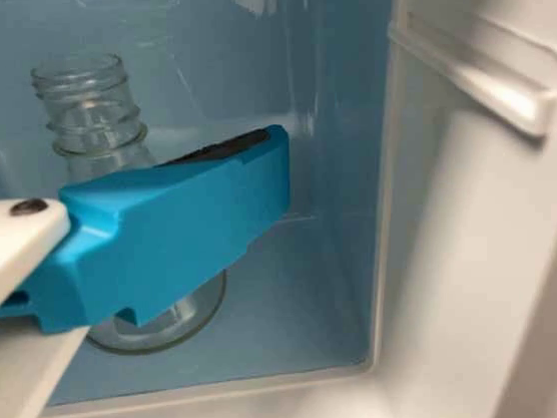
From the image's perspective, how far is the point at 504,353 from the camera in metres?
0.090

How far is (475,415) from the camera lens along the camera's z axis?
106 millimetres

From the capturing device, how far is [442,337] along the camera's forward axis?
0.397ft

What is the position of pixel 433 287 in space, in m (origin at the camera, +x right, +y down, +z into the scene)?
(0.044, 0.022, 0.123)

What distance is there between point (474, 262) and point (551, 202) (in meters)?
0.031

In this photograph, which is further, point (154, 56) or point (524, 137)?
point (154, 56)

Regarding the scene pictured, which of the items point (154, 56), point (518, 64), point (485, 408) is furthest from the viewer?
point (154, 56)

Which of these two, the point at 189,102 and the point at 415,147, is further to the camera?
the point at 189,102

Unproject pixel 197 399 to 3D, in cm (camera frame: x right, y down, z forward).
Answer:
(-3.7, 8.9, 20.3)

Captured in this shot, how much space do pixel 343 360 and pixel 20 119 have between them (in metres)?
0.215

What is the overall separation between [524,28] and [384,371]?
15.1 cm

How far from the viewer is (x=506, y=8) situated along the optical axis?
7.5 cm

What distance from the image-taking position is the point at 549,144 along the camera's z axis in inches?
2.72

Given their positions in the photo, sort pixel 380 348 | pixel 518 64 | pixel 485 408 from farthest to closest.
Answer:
pixel 380 348 → pixel 485 408 → pixel 518 64

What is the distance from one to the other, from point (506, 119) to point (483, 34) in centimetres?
1.7

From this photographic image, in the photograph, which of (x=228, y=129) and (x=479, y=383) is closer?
(x=479, y=383)

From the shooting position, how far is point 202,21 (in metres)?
0.237

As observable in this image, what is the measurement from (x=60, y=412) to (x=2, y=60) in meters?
0.177

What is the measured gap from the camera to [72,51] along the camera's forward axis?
235 mm

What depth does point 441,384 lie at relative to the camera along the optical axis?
0.125m

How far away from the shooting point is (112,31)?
234mm

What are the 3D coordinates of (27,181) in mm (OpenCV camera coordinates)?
(-148, -16, 266)

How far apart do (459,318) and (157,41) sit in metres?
0.207
